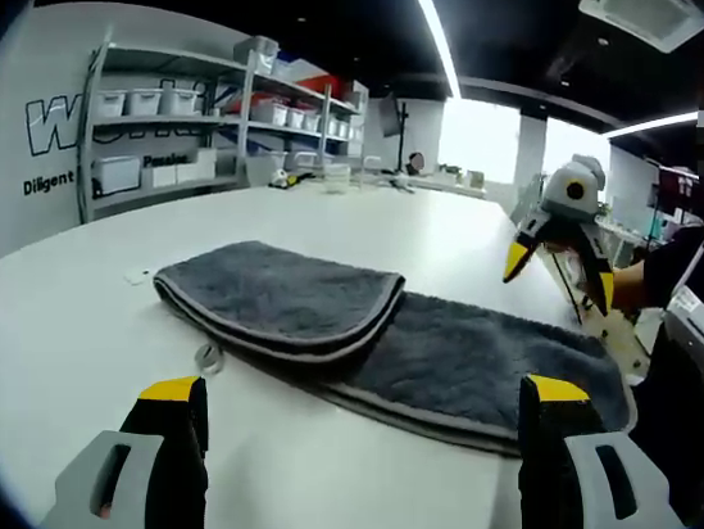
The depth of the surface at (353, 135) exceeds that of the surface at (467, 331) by 4389 mm.
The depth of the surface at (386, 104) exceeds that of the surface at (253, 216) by 1402 mm.
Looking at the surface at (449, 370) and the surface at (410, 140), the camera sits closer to the surface at (449, 370).
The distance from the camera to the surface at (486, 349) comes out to 215 mm.
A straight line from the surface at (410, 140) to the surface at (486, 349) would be 6279 mm long.
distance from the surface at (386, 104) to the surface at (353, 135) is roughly 2769 mm
